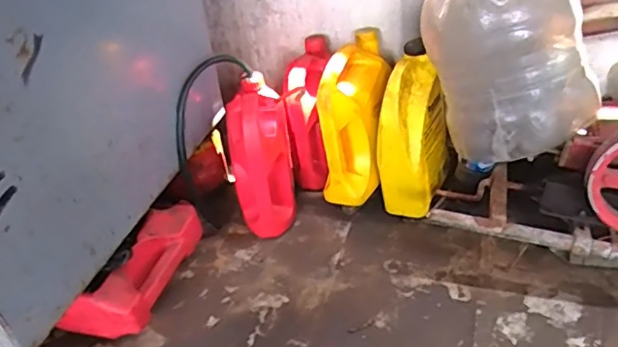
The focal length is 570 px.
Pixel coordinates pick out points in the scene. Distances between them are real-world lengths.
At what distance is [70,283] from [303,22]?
2.288 ft

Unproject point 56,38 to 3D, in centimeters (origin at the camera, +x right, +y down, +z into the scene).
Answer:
(-33.5, -17.9, 75.1)

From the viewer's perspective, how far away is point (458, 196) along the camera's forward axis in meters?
1.125

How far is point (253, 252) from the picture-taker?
3.745 ft

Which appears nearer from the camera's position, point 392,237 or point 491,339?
point 491,339

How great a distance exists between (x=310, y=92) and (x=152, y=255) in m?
0.442

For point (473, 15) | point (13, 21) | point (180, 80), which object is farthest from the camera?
point (180, 80)

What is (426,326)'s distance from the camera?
0.956 metres

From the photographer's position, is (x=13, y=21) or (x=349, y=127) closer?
(x=13, y=21)

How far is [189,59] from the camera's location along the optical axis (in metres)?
1.055

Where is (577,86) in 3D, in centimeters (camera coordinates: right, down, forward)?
(42.0, -13.6, 88.4)

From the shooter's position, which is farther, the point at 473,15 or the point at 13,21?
the point at 473,15

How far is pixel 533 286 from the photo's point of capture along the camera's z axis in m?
1.001

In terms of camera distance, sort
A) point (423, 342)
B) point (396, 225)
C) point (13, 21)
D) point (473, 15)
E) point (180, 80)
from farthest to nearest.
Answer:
1. point (396, 225)
2. point (180, 80)
3. point (423, 342)
4. point (473, 15)
5. point (13, 21)

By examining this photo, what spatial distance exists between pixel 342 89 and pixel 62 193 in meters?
0.547

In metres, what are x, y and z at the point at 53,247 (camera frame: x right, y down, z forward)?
(-0.354, 0.102, 0.784)

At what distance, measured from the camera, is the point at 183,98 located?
1.048 meters

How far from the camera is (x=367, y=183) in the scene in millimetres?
1143

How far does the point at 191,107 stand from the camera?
108.1 centimetres

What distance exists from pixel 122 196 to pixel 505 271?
0.680 meters

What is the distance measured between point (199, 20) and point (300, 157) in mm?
351

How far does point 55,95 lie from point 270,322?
0.515 metres

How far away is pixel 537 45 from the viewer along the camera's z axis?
85.6 centimetres
